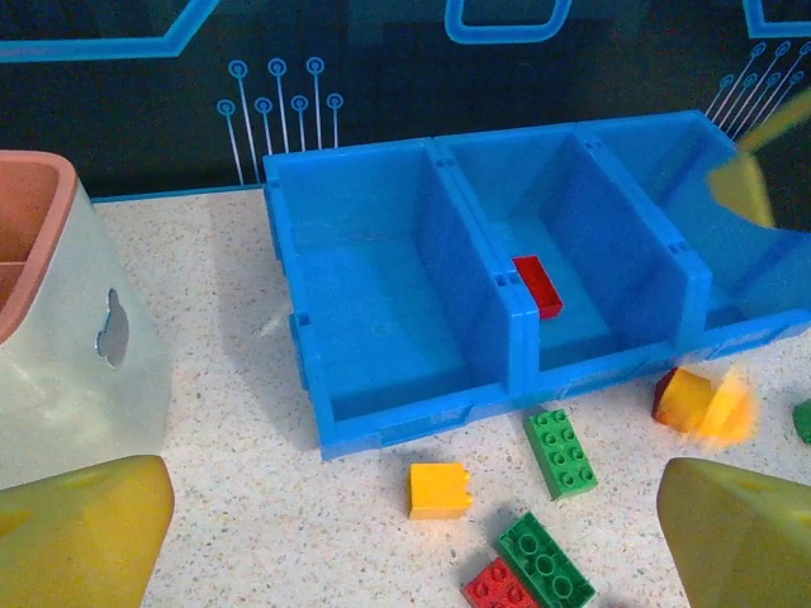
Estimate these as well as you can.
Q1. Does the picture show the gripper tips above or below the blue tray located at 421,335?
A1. Below

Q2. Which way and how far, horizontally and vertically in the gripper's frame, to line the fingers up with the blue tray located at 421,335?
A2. Right 0.3 inches, then down 6.2 inches

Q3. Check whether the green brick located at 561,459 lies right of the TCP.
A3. Yes

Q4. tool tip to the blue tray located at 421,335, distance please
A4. 14.2 inches

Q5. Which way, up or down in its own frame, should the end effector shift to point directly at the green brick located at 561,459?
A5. Down

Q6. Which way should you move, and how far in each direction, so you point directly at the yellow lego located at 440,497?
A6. Right 0.8 inches, then down 8.0 inches

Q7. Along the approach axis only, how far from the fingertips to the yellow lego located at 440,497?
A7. 7.0 inches

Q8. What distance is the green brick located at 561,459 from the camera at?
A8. 14.8 inches

